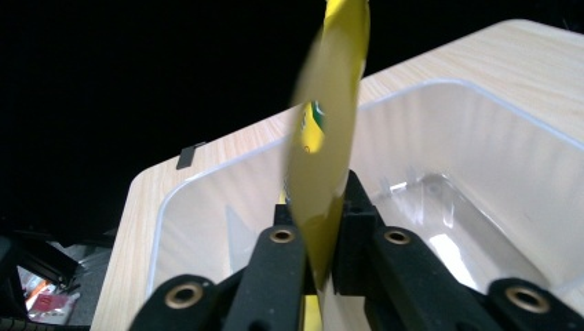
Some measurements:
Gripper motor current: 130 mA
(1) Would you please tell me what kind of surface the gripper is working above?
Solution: It is working above a table with a light wood-grain top.
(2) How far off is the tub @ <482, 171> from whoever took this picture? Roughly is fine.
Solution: 23 cm
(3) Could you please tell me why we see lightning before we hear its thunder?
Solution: Light travels through air much faster than sound does, so the flash reaches us first.
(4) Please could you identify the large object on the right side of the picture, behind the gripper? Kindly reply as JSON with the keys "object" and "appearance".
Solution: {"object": "plastic container", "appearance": "translucent, open-topped"}
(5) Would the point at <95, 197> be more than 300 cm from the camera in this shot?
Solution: No
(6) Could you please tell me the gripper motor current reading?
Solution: 130 mA
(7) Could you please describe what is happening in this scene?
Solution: A black gripper is holding a thin, shiny yellow item upright, and the item looks somewhat blurred. Behind it, a translucent plastic container sits on a light wood-grain table. The background beyond the table is mostly very dark.
